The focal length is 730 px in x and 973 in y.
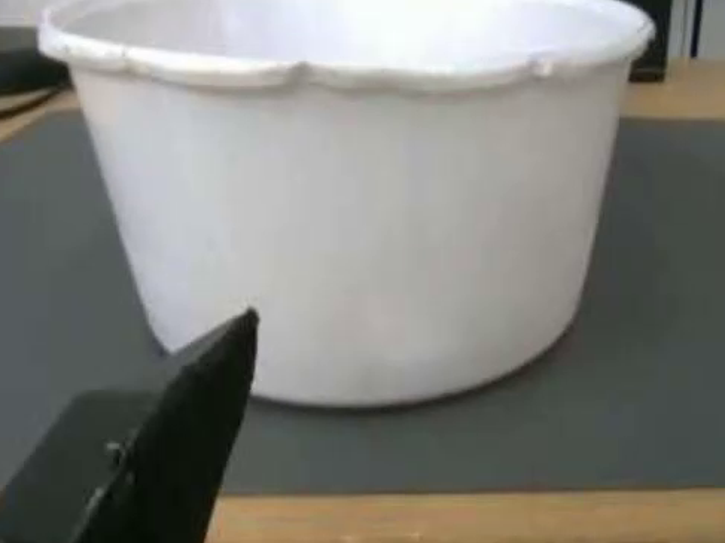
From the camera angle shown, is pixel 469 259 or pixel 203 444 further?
pixel 469 259

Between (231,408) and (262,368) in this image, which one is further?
(262,368)

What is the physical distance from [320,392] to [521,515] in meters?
0.083

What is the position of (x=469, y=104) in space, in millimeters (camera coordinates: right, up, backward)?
(33, 38, -221)

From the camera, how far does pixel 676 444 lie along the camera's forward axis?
23.2 centimetres

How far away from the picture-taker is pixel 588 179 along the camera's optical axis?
10.30 inches

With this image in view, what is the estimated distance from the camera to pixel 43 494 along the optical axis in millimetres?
91

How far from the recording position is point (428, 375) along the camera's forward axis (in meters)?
0.259

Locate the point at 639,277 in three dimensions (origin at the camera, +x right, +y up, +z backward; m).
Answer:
(0.131, -0.002, -0.330)

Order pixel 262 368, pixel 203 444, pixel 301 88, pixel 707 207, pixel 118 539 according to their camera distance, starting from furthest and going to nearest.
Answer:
pixel 707 207
pixel 262 368
pixel 301 88
pixel 203 444
pixel 118 539

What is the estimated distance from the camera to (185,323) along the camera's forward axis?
0.276 meters

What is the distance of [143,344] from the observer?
0.307m

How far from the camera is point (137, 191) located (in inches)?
10.29

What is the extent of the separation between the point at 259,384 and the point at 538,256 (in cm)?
10.6

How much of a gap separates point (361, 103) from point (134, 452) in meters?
0.135

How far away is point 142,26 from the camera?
1.183 feet

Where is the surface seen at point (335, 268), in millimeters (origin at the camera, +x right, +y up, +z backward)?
(-7, 0, -241)

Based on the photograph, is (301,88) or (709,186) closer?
(301,88)

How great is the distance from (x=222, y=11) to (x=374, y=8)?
8.0cm

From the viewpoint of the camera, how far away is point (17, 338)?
31.5cm

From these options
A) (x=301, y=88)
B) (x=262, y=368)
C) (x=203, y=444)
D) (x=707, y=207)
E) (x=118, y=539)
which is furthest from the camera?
(x=707, y=207)

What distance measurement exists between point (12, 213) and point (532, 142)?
1.038ft
